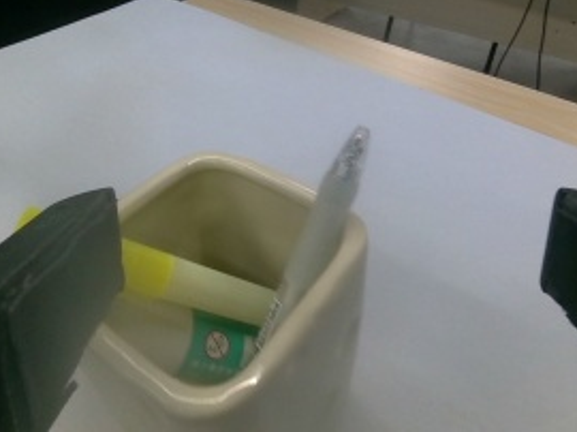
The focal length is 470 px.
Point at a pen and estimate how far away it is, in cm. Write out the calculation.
Pixel: (317, 244)
Endpoints: (302, 235), (336, 249)
Apparent size = √((336 - 302)² + (249 - 235)²) = 37 px
Physical size ≈ 1.2 cm
Distance = focal length × physical size / apparent size = 470 × 1.2 / 37 = 15.2 cm
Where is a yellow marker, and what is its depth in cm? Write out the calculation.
Pixel: (165, 276)
Endpoints: (185, 305), (198, 267)
Apparent size = √((198 - 185)² + (305 - 267)²) = 40 px
Physical size ≈ 1.3 cm
Distance = focal length × physical size / apparent size = 470 × 1.3 / 40 = 15.3 cm
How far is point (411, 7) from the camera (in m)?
1.490
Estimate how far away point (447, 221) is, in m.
0.293
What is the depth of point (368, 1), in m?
1.572
